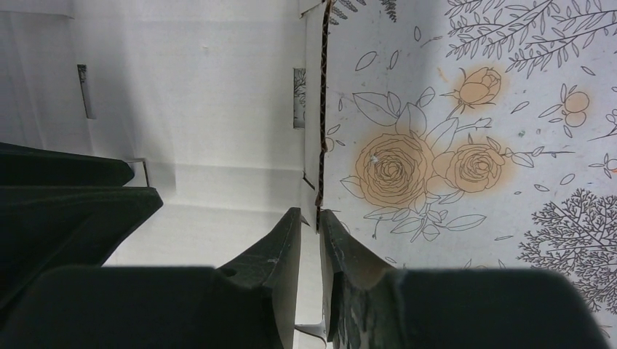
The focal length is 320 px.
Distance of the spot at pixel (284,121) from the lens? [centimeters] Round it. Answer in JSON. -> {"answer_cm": 17}
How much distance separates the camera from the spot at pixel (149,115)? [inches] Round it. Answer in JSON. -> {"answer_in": 7}
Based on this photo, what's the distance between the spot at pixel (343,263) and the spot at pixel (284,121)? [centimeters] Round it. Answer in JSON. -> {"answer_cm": 10}
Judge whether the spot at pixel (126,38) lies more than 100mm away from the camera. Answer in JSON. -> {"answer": true}
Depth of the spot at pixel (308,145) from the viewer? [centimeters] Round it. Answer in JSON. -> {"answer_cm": 17}
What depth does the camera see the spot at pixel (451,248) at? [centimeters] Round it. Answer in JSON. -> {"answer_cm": 17}
